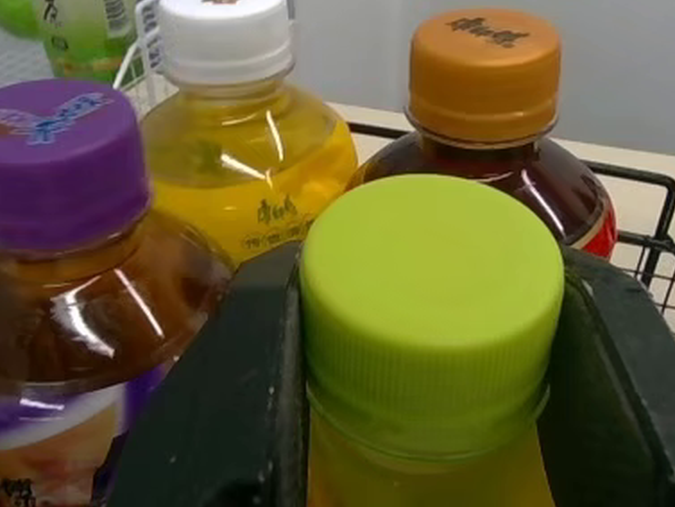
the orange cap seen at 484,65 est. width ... 29 millimeters.
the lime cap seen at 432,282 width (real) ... 28 millimeters.
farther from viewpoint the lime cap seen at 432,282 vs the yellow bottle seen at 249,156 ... The yellow bottle.
